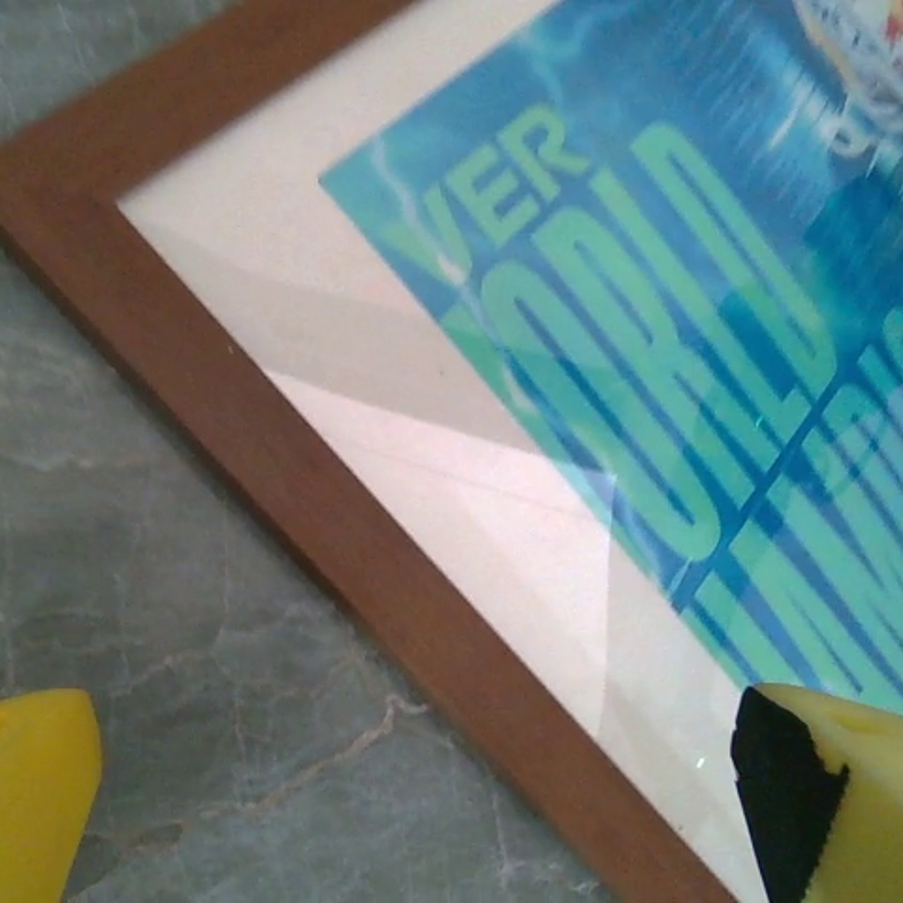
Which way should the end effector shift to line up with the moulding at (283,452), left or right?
Left
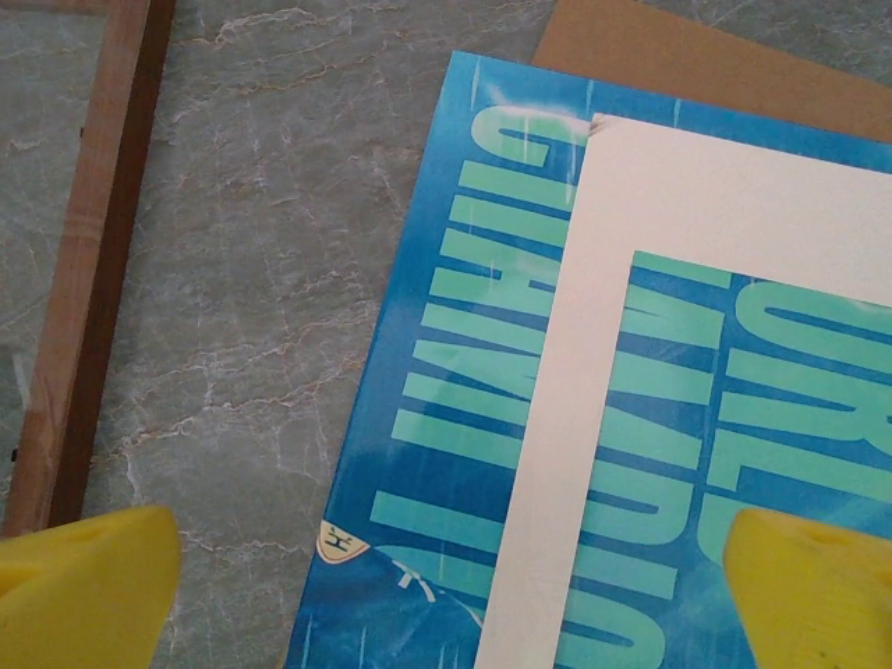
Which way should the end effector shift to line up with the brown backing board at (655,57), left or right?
Right
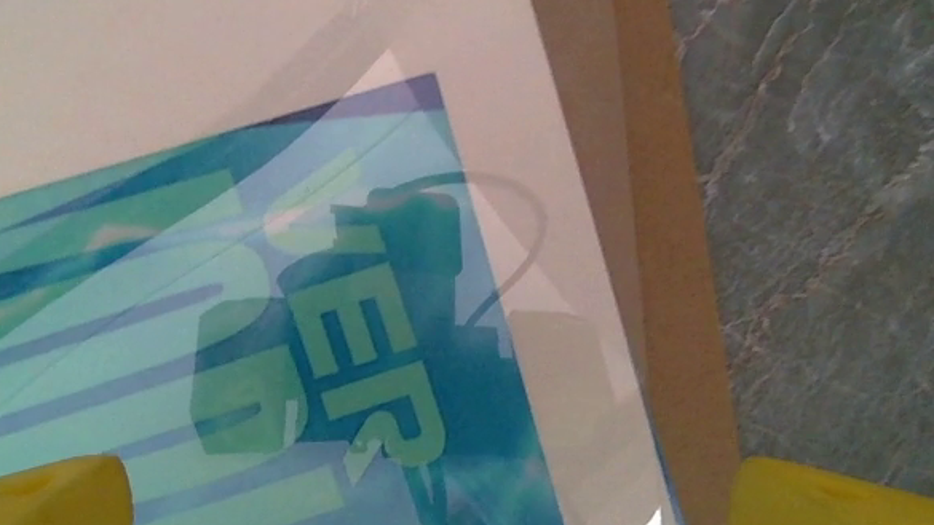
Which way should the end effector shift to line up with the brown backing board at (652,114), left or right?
Right
